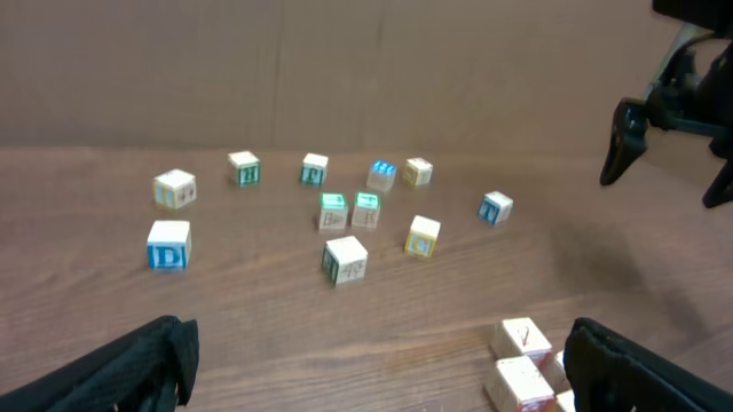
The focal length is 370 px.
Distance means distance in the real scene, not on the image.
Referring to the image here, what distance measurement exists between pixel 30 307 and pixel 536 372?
0.368m

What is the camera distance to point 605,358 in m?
0.077

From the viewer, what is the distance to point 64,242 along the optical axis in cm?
32.9

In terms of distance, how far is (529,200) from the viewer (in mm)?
583

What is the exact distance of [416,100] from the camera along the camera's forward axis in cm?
63.2

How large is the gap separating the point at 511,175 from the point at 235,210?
0.476 m

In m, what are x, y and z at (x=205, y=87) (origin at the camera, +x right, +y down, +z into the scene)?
(-0.221, -0.164, 0.505)

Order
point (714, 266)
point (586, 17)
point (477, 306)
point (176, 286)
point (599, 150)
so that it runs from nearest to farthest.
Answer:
1. point (176, 286)
2. point (477, 306)
3. point (714, 266)
4. point (586, 17)
5. point (599, 150)

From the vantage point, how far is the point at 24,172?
1.346 ft

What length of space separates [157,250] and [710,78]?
1.607 ft

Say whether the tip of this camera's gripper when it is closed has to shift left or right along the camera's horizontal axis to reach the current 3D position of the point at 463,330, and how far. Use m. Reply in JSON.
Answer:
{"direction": "right", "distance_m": 0.085}

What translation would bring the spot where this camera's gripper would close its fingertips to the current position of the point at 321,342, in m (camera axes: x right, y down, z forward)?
(-0.035, 0.071, 0.192)

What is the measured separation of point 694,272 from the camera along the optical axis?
0.481 m

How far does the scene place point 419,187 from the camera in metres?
0.558

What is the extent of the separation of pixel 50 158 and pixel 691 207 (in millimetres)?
1017

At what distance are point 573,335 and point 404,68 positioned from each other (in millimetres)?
565

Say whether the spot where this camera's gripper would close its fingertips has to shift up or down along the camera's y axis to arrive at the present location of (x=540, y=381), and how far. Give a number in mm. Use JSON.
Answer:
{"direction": "down", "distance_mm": 88}

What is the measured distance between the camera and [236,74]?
51.1 centimetres

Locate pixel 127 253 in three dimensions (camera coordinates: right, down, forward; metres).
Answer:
(-0.215, 0.042, 0.331)

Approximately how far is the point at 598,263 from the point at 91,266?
54.4 cm

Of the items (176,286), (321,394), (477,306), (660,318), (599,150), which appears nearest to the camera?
(321,394)

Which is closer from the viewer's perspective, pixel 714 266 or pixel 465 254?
pixel 465 254

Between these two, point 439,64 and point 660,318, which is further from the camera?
point 439,64

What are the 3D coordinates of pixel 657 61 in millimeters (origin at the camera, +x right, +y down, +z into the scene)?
(623, -313, 789)

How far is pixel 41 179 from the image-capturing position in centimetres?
40.5

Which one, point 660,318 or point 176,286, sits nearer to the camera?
point 176,286

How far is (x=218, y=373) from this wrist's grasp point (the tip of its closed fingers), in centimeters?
20.1
